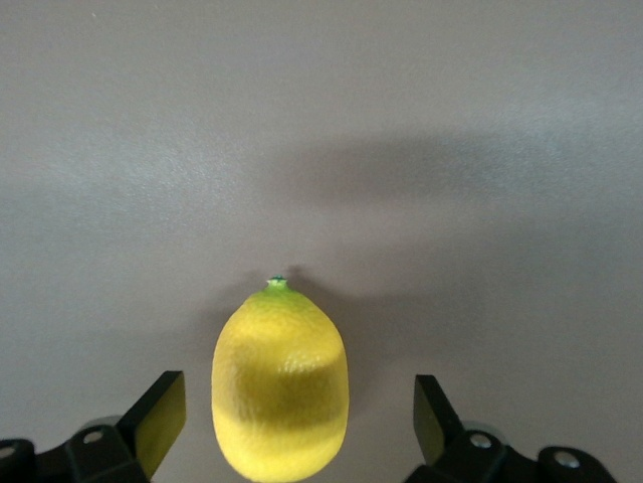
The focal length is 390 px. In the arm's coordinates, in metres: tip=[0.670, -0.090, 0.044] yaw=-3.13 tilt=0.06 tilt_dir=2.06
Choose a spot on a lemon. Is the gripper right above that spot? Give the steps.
Lemon: pixel (279, 369)
Spot straight below the gripper: (300, 393)
Offset right in the picture ~ -0.008 m
Offset up in the picture ~ 0.015 m
Picture right, in the arm's axes = (cos(yaw), sin(yaw)) = (cos(-3.13), sin(-3.13)) = (-1.000, -0.012)
Picture up, in the arm's axes = (-sin(yaw), cos(yaw)) = (0.012, -1.000)
Move = offset right * picture right + offset up * picture up = -0.008 * (-1.000, -0.012) + 0.015 * (0.012, -1.000) = (0.008, -0.015) m
Target = tip + move = (0.670, -0.090) + (0.008, -0.015) = (0.678, -0.105) m
Distance to move = sqrt(0.008**2 + (-0.015)**2) = 0.017 m
Lined up (within 0.02 m)? 0.017 < 0.02, so yes
